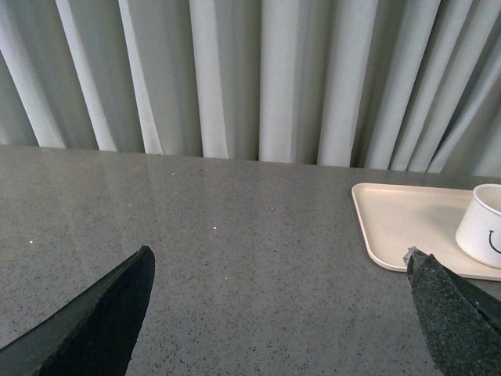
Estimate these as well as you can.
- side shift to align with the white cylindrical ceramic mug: right 0.297 metres
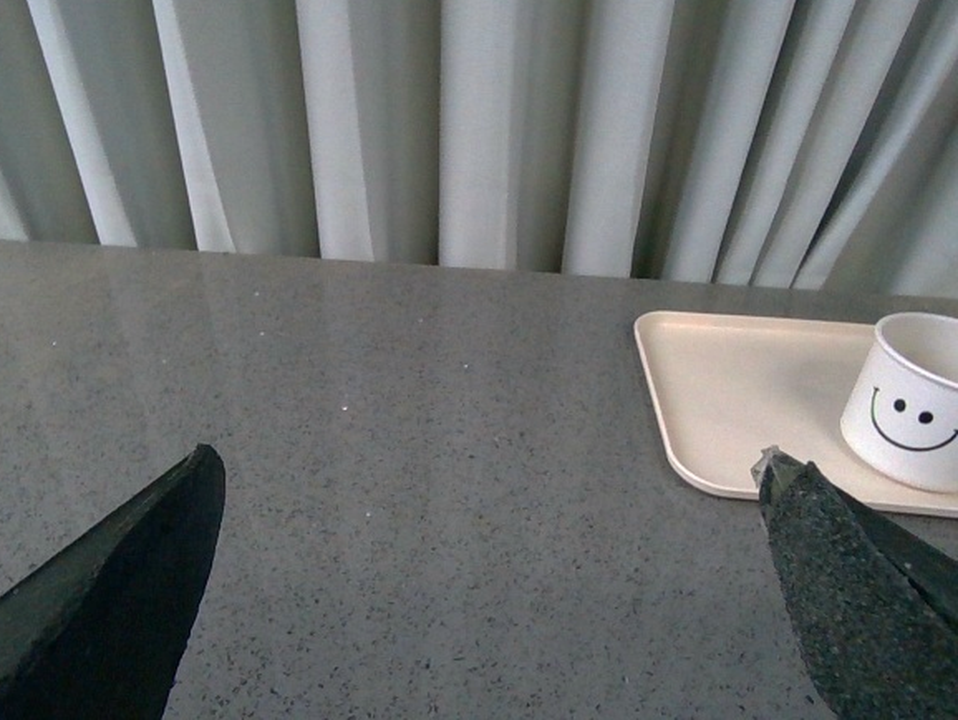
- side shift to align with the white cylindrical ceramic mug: right 0.292 metres
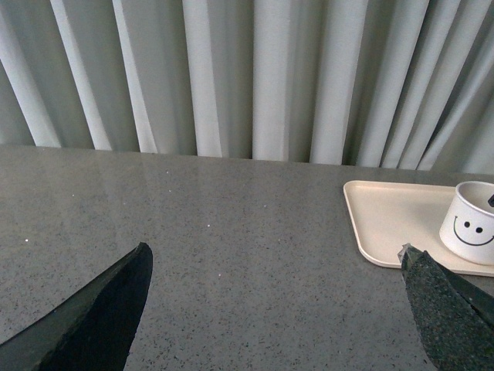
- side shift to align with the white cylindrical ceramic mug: right 0.292 metres
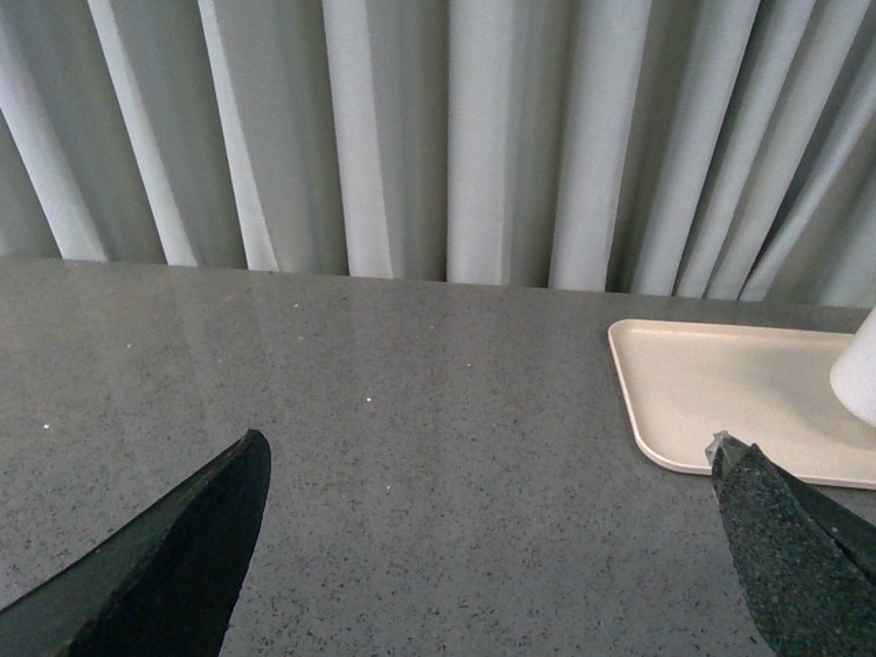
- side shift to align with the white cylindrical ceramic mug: right 0.294 metres
